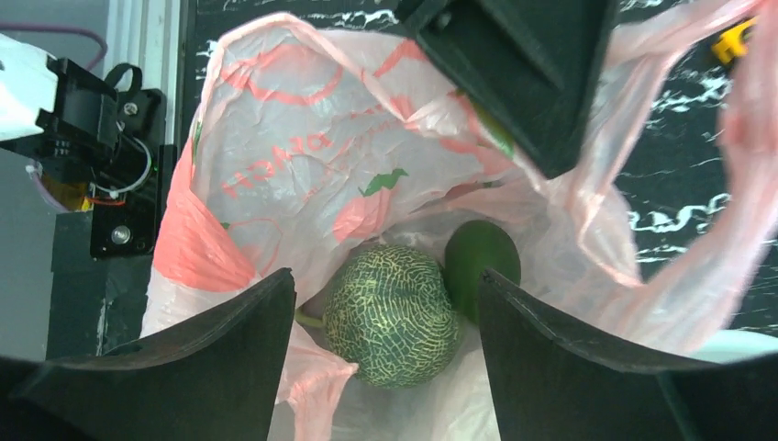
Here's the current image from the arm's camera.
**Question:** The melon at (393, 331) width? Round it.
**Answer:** 10 centimeters.

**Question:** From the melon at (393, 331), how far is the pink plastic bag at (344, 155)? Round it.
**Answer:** 13 centimeters.

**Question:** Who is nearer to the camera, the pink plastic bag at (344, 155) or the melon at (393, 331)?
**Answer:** The pink plastic bag.

